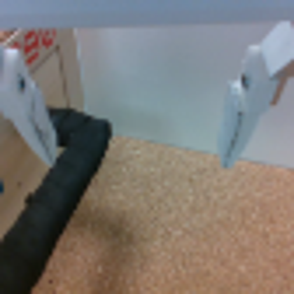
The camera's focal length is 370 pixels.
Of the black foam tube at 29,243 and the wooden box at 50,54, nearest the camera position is the black foam tube.
